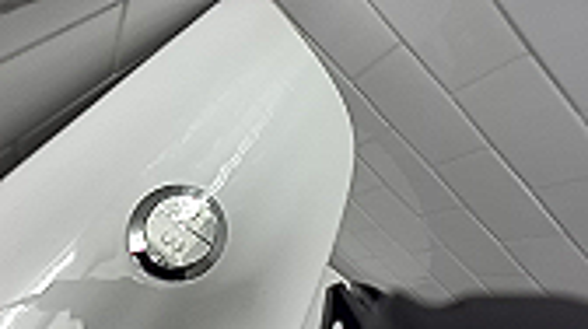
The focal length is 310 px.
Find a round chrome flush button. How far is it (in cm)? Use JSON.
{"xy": [180, 225], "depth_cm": 19.3}
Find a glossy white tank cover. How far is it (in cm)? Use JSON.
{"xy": [222, 120], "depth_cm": 22.7}
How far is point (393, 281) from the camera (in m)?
0.654
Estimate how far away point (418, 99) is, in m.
0.337
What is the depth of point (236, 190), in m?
0.217
